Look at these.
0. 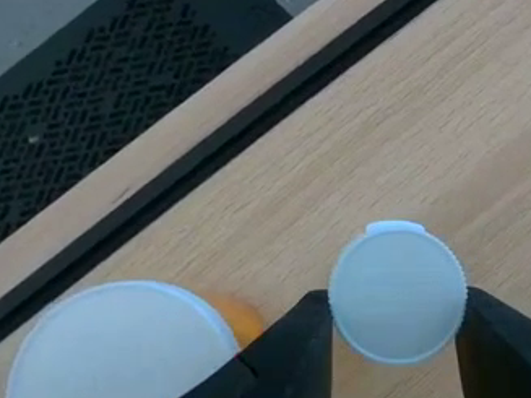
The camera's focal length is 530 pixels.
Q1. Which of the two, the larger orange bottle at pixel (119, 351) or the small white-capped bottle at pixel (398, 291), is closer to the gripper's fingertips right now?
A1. The small white-capped bottle

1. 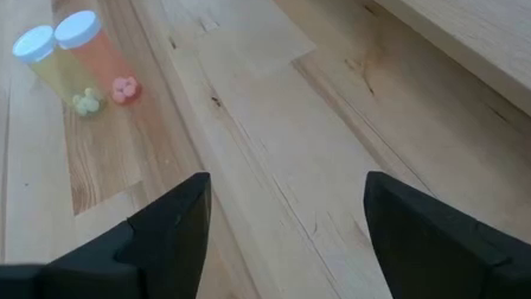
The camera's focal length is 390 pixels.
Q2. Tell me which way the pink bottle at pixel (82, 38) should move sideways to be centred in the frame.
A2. Right

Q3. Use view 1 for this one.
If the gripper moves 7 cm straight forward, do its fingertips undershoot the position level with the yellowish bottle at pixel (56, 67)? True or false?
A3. True

